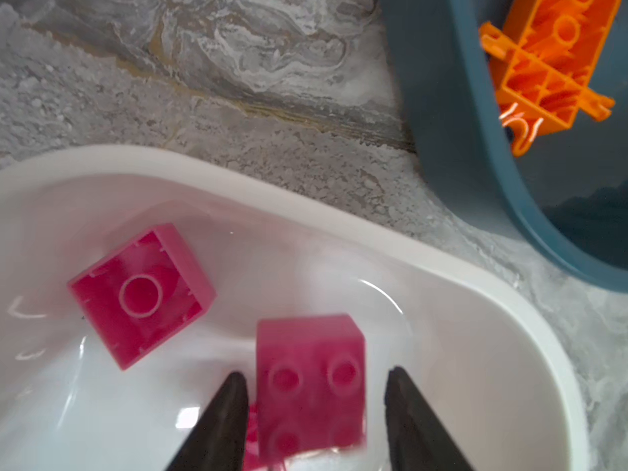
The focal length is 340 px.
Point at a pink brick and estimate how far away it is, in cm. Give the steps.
Position in the image: (143, 293)
Endpoints: (116, 251), (172, 334)
Apparent size = sqrt((172 - 116)**2 + (334 - 251)**2) = 100 px
True size ~ 3.1 cm
Depth = focal length * true size / apparent size = 340 * 3.1 / 100 = 10.5 cm
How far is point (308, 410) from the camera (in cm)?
8.9
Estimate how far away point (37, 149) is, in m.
0.128
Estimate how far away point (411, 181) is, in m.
0.146
